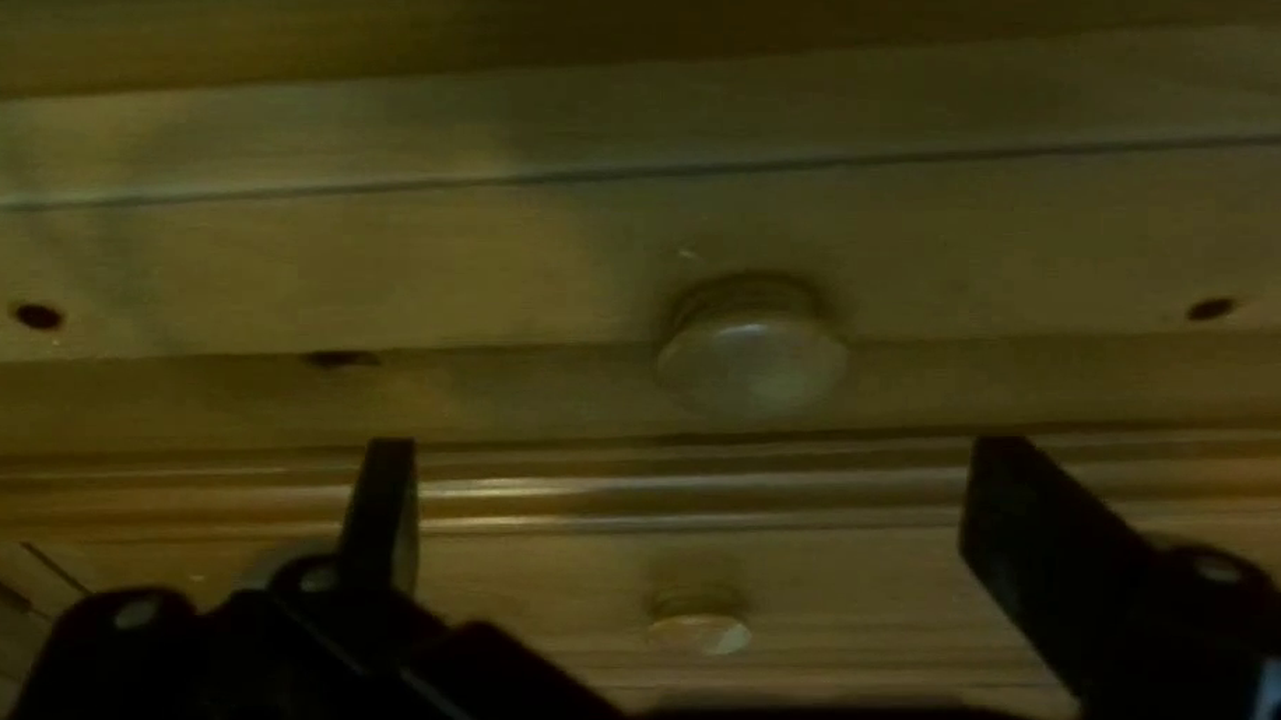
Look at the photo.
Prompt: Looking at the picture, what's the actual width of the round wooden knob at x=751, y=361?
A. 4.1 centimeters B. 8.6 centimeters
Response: A

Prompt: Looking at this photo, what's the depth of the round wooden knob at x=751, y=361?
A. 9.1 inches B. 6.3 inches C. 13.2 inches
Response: A

